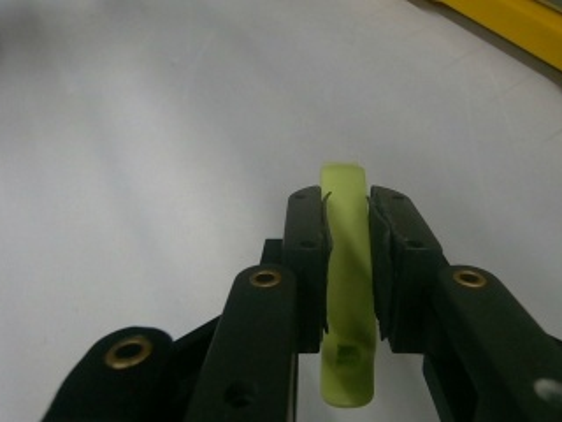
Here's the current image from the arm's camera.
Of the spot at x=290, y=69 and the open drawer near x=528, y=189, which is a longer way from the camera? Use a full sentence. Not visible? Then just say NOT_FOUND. NOT_FOUND
Can you see a small pale green strip? (Y/N) Y
What depth would a depth sensor at the camera report for the spot at x=515, y=20? A rough figure will do. Use a full sentence. The spot at x=515, y=20 appears at a camera distance of 7 inches.
